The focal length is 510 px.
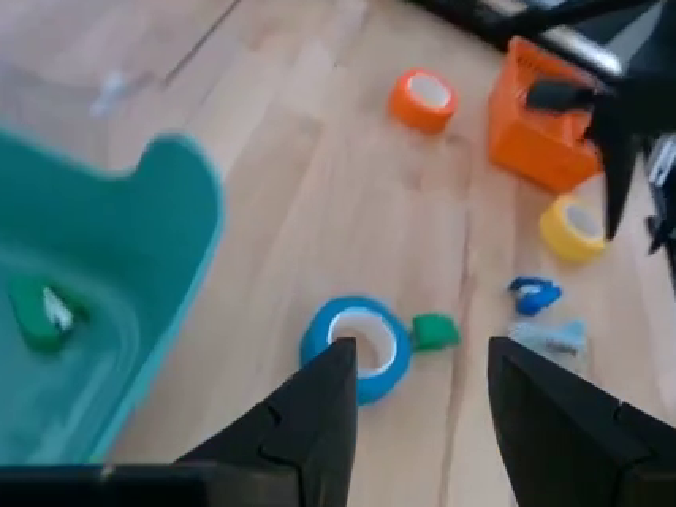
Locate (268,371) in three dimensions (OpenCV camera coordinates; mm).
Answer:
(-39, 66, 290)

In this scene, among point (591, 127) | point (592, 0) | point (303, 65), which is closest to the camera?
point (591, 127)

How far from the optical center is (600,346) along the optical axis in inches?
15.53

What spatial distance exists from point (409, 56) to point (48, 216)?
40.3 centimetres

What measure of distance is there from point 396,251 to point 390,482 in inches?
6.41

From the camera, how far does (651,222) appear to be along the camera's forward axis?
0.52 meters

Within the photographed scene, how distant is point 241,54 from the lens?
0.44m

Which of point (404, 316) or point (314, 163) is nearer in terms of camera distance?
point (404, 316)

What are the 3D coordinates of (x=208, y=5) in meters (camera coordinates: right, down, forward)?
(-0.114, -0.219, 0.465)

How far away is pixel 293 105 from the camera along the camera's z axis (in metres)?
0.43

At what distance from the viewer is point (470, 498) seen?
0.934 feet

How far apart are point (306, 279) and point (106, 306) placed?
11.7cm

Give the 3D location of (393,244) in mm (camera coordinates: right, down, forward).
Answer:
(42, -6, 379)

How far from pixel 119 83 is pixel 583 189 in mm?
437

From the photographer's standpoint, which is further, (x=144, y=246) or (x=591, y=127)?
(x=591, y=127)

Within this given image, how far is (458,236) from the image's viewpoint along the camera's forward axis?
40.9 centimetres

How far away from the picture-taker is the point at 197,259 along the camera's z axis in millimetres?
197

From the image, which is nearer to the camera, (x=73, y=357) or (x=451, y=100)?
(x=73, y=357)

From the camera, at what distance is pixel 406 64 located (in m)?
0.53

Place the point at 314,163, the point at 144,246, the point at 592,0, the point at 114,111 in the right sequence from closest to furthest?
1. the point at 144,246
2. the point at 114,111
3. the point at 314,163
4. the point at 592,0

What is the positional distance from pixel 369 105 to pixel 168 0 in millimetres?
192

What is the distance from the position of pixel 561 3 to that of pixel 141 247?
56.0 cm

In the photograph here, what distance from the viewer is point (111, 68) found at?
38.2cm
